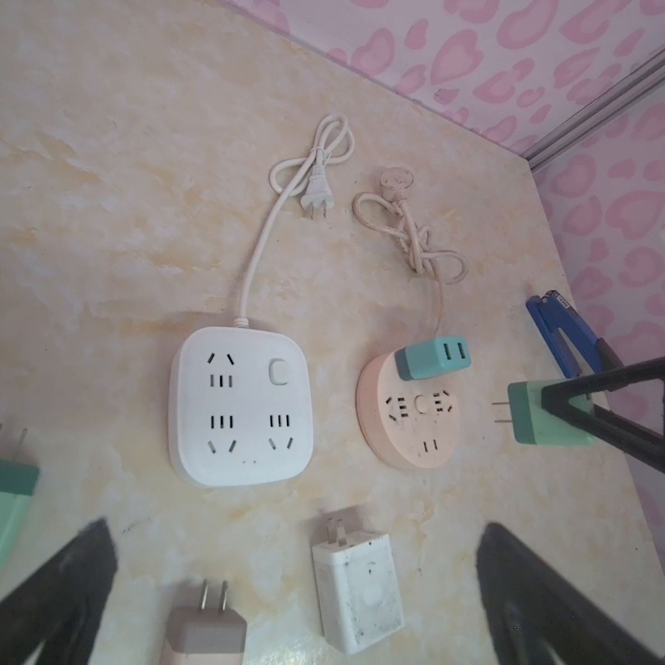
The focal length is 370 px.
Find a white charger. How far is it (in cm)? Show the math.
Location: (359, 597)
Edge pixels: (318, 590), (396, 576)
Span in the image = sqrt((396 - 318)^2 + (590 - 576)^2) = 79 px
True span: about 5.7 cm
Depth = focal length * true span / span in the image = 370 * 5.7 / 79 = 26.7 cm
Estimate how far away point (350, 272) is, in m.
0.38
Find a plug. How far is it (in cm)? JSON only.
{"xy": [436, 356], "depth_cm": 29.4}
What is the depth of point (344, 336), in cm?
34.9
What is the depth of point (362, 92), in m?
0.49
